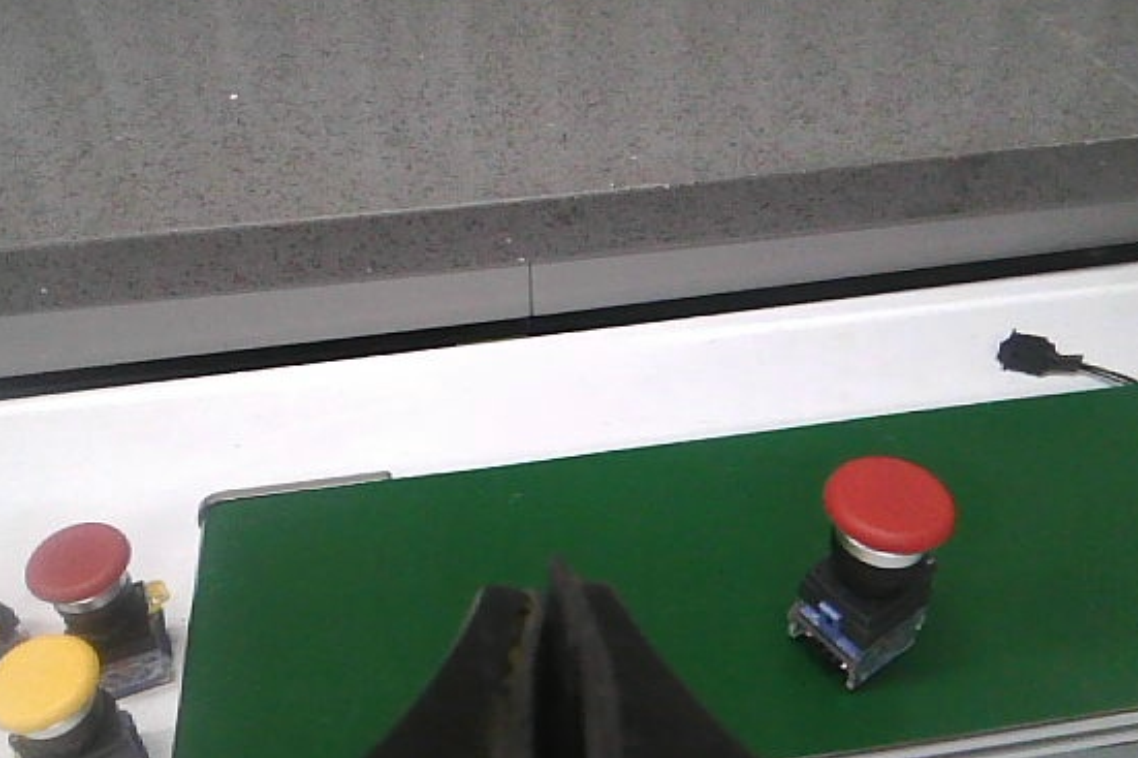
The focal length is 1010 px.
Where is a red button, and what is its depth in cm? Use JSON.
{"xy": [882, 500], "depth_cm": 31.3}
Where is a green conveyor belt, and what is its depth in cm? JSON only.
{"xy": [331, 604], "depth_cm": 37.9}
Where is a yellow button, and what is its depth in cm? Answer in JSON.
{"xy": [42, 682], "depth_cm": 35.1}
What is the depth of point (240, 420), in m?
0.555
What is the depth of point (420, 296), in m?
0.578
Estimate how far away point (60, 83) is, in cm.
64.4
